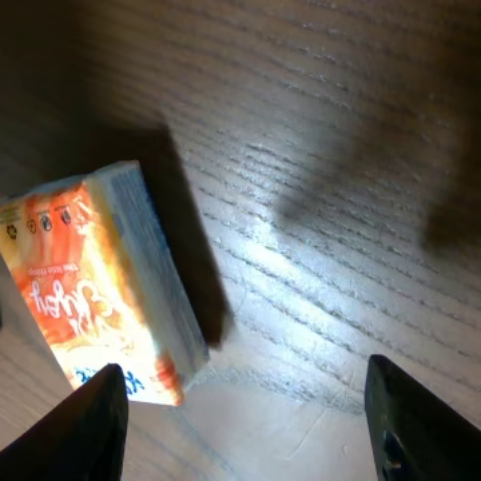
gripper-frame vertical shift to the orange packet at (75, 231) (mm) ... up 24
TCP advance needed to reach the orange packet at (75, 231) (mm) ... 36
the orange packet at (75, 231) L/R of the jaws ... left
